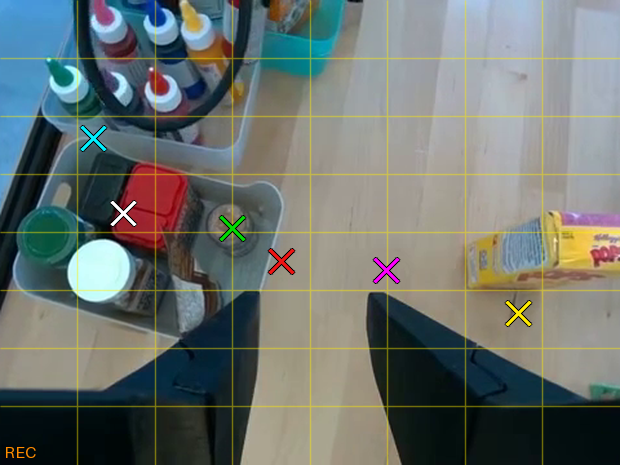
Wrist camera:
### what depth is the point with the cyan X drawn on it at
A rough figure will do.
About 34 centimeters

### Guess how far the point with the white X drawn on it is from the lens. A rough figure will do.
About 32 centimeters

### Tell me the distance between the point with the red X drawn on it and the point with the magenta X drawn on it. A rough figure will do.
About 10 centimeters

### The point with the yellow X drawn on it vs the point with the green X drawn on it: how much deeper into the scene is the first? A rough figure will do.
About 6 centimeters

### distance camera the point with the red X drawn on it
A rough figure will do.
About 40 centimeters

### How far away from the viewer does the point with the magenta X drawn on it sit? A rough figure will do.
About 41 centimeters

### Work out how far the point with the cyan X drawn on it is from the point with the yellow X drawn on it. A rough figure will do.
About 42 centimeters

